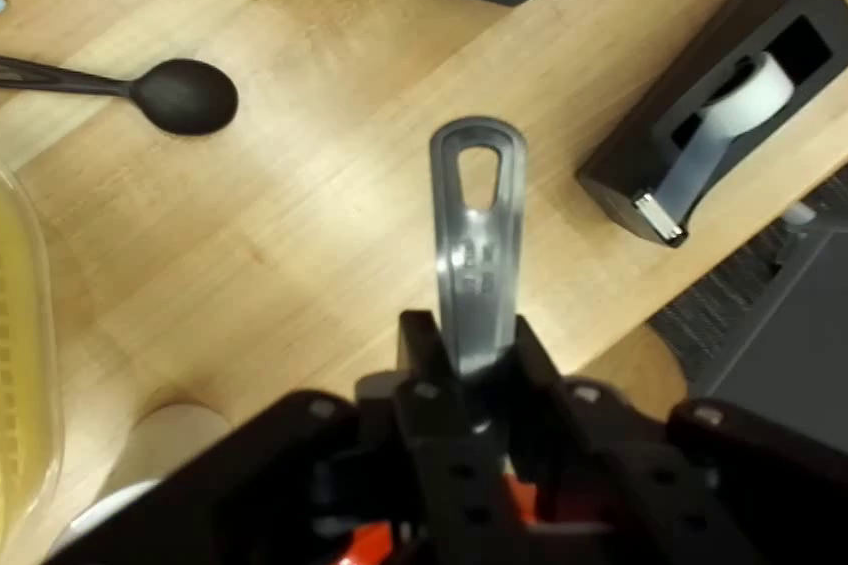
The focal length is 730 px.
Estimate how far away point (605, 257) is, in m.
0.400
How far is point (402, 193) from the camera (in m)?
0.373
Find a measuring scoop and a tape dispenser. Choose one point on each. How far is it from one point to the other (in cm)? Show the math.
Measuring scoop: pixel (480, 239), depth ≈ 14.7 cm
Tape dispenser: pixel (732, 94), depth ≈ 34.3 cm
Difference in the image plane ≈ 17.5 cm
Depth difference = 34.3 − 14.7 = 19.6 cm
Distance = √(difference in the image plane² + depth difference²) = √(17.5² + 19.6²) = 26.3 cm
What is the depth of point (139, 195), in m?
0.348
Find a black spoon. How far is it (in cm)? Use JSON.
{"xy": [187, 98], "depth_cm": 33.2}
